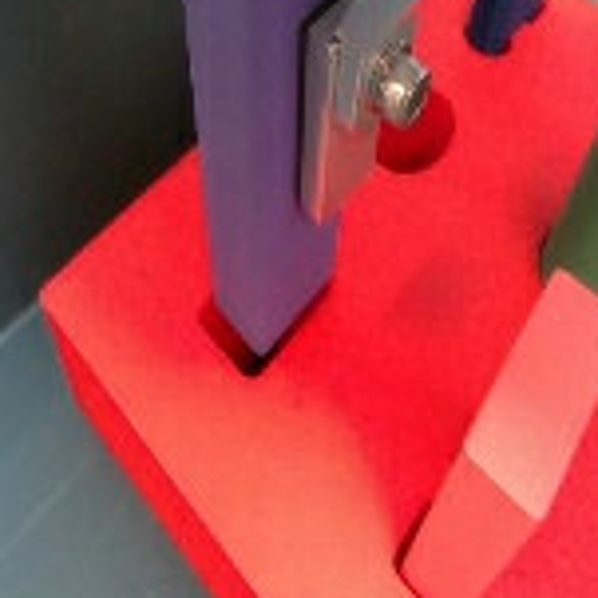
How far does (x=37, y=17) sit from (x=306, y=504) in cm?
14.8

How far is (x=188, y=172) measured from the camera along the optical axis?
20.1 cm

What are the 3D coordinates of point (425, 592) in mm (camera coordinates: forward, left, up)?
(146, -29, -50)

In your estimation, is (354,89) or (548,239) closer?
(354,89)

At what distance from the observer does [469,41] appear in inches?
9.40

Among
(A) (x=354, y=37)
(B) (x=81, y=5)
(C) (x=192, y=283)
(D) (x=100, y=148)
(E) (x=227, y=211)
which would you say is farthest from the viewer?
(D) (x=100, y=148)

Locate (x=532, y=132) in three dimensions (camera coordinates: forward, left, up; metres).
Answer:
(0.219, -0.082, 0.044)

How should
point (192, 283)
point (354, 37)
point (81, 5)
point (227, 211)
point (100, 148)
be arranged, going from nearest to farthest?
point (354, 37) → point (227, 211) → point (192, 283) → point (81, 5) → point (100, 148)

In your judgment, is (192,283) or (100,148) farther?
(100,148)

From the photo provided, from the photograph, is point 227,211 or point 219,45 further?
point 227,211

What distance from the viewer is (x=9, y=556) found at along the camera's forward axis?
19.1 cm

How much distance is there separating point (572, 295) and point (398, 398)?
0.185ft

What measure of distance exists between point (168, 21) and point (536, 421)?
7.31 inches

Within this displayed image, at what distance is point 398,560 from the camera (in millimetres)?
152

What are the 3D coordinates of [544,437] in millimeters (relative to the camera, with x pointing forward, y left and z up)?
(111, -43, -18)

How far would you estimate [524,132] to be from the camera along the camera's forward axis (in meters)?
0.219

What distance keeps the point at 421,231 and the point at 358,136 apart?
66 millimetres

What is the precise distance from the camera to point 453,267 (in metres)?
0.191

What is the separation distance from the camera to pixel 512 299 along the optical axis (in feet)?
0.615

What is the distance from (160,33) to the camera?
0.780ft

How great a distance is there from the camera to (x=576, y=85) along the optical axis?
0.760ft

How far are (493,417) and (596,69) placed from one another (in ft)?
0.550

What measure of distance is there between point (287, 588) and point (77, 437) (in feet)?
0.320
